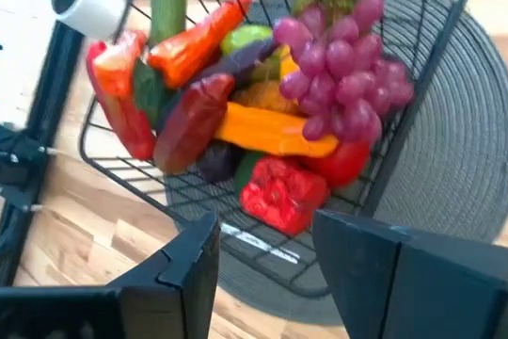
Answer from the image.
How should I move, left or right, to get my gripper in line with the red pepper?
right
